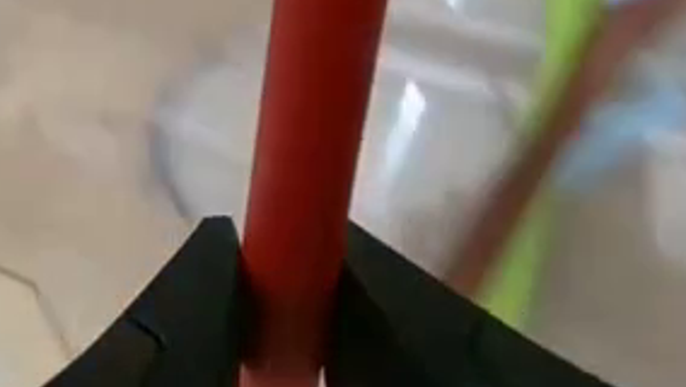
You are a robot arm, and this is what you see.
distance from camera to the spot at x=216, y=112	24.8 cm.
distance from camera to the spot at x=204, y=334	7.1 cm.
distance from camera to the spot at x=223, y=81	24.8 cm.
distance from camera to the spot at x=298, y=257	8.6 cm.
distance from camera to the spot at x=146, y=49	25.6 cm.
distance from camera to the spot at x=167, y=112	25.3 cm.
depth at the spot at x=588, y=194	21.9 cm.
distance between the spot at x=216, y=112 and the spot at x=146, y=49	3.5 cm.
